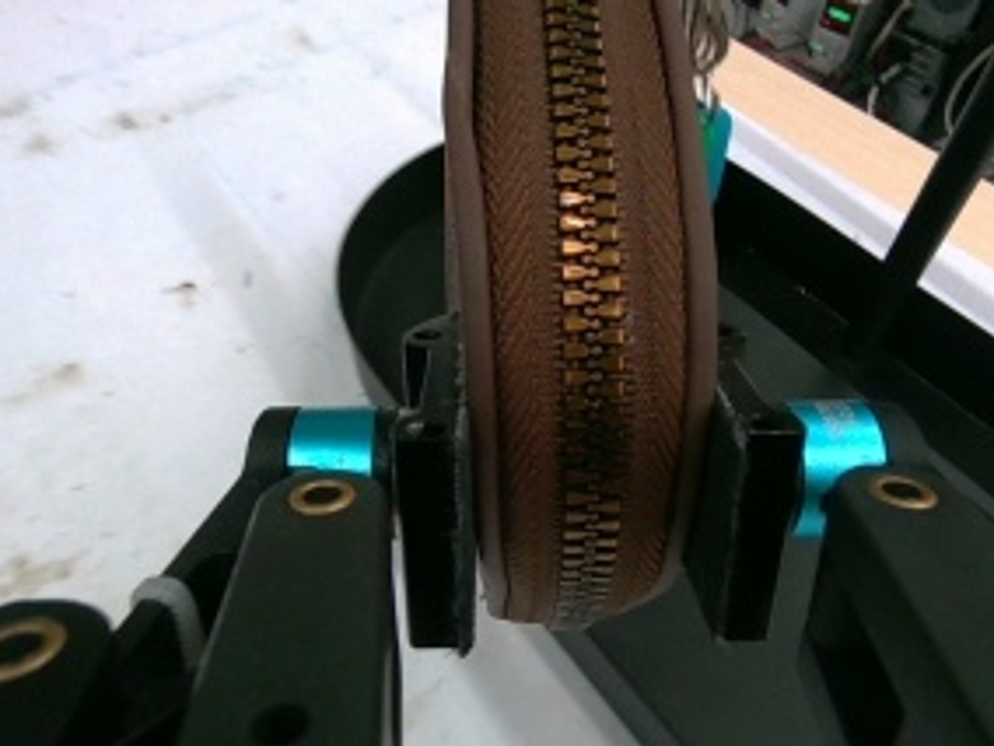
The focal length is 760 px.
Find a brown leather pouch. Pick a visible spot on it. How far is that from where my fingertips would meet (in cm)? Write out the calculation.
Where the fingertips would meet: pixel (566, 463), depth ≈ 11.2 cm
Brown leather pouch: pixel (575, 194), depth ≈ 8.7 cm
Forward = object depth − fingertip depth = 8.7 − 11.2 = -2.5 cm
Right of the fingertips ≈ -0.1 cm
Down from the fingertips ≈ -3.2 cm
Total distance = √(forward² + right² + down²) = √((-2.5)² + (-0.1)² + (-3.2)²) = 4.1 cm
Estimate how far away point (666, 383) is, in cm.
9.1
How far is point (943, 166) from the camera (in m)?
0.191
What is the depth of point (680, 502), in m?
0.097
